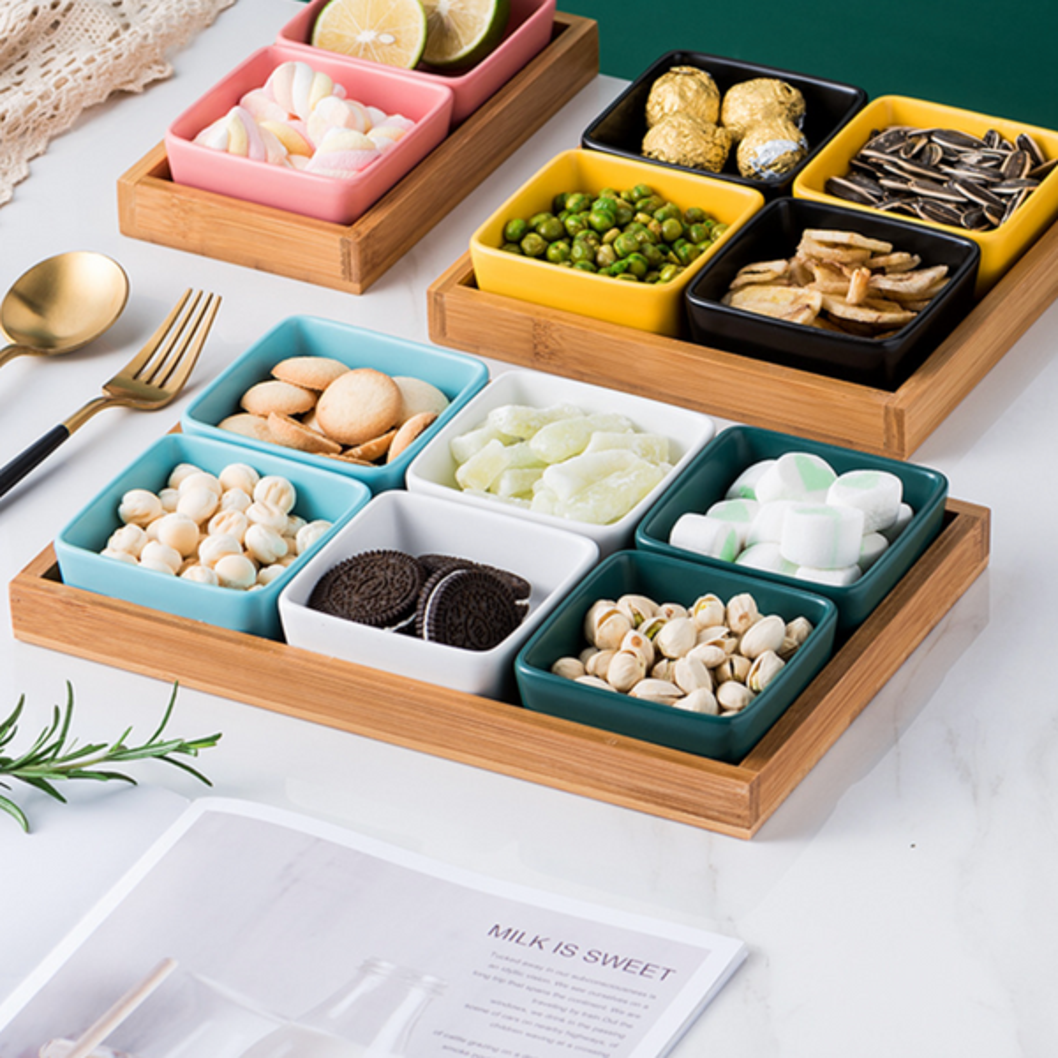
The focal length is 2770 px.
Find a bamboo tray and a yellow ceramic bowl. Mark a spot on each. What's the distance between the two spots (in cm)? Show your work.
Bamboo tray: pixel (390, 210), depth: about 126.5 cm
Yellow ceramic bowl: pixel (588, 284), depth: about 118.5 cm
Difference in the image plane: about 9.7 cm
Depth difference = 126.5 - 118.5 = 8.0 cm
Total distance = sqrt(difference in the image plane^2 + depth difference^2) = sqrt(9.7^2 + 8.0^2) = 12.6 cm
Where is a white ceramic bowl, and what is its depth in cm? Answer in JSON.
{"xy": [420, 540], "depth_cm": 108.1}
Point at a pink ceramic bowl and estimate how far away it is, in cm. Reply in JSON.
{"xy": [300, 182], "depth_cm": 125.0}
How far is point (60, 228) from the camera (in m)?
1.322
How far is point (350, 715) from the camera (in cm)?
103.0
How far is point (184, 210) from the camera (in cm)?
128.2
